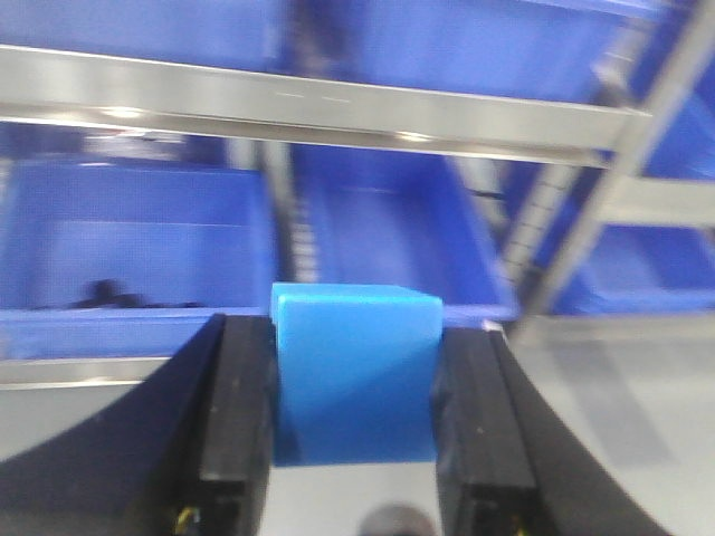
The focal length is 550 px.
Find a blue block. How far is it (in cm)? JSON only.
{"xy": [355, 357], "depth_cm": 11.2}
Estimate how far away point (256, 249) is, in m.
1.016
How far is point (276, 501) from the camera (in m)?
1.127
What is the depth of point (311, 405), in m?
0.114
